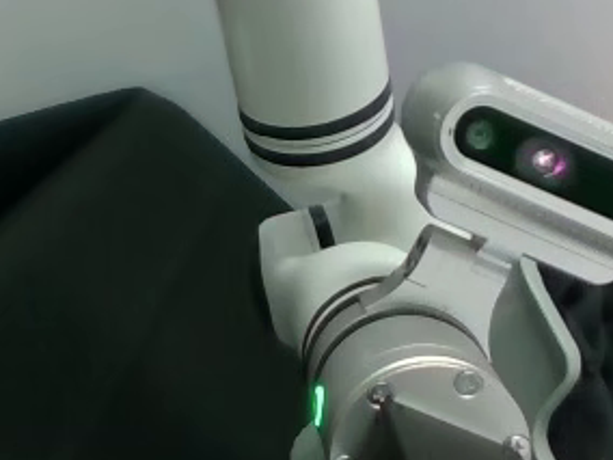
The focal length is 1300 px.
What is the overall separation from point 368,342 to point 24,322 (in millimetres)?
257

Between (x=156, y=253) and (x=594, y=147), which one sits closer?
(x=594, y=147)

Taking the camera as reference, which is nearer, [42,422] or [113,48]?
[42,422]

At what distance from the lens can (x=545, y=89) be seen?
0.777m

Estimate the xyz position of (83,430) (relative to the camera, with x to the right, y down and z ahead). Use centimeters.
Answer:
(-10.7, 9.7, 62.2)

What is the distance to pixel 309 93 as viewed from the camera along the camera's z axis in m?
0.486

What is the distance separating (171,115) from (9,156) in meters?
0.118

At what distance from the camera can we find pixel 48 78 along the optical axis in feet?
2.859

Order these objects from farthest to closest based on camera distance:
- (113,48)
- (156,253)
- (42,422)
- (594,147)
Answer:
1. (113,48)
2. (156,253)
3. (42,422)
4. (594,147)

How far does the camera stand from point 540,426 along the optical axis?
581mm

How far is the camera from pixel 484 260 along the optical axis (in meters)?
0.447

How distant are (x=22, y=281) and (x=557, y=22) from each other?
0.332 meters

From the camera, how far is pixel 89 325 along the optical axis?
2.191 ft

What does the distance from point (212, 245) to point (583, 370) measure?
10.56 inches

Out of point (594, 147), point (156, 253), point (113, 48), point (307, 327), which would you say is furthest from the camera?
point (113, 48)

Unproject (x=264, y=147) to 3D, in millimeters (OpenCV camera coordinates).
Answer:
(-16, -32, 508)

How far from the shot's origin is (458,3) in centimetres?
76.7

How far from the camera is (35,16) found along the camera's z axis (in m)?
0.853

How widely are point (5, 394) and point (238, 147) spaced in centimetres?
29.8

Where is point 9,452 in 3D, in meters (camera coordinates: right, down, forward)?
(-0.135, 0.101, 0.584)

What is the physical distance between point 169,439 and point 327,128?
0.757ft

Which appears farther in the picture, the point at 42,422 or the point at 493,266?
the point at 42,422

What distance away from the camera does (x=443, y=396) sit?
0.407 metres
